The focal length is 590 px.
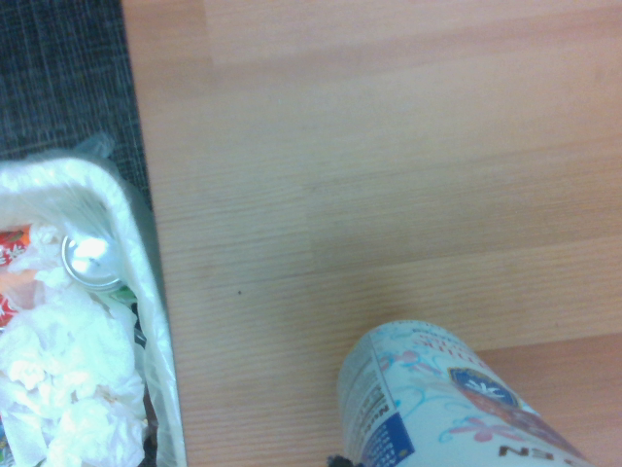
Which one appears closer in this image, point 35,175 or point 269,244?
point 269,244

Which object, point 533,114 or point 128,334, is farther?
point 128,334

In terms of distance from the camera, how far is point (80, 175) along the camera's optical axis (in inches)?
13.82

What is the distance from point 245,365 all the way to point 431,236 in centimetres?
10.3

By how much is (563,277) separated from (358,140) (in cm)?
11.1

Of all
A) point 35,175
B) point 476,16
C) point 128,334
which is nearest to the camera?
point 476,16

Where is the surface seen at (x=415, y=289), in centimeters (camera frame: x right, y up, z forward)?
(4.7, -2.8, 26.9)

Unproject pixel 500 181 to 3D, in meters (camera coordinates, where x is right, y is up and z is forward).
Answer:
(0.085, 0.021, 0.268)

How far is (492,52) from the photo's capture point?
0.267 metres

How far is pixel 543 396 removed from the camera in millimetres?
268

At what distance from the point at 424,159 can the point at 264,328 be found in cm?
10.6

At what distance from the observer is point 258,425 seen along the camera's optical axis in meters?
0.270

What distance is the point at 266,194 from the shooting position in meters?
0.269

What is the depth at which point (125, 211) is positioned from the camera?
353mm

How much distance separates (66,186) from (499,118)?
0.807ft

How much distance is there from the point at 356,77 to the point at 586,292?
0.142m

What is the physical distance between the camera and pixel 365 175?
0.268 meters

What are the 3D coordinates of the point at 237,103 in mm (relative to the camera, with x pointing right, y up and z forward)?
(-34, 57, 269)

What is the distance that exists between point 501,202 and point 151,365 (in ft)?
0.738

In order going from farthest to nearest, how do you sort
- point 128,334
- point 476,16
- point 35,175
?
point 128,334 > point 35,175 > point 476,16

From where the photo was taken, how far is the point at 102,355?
1.438 feet

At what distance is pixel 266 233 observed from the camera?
0.269m

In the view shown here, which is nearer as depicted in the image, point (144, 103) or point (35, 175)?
point (144, 103)
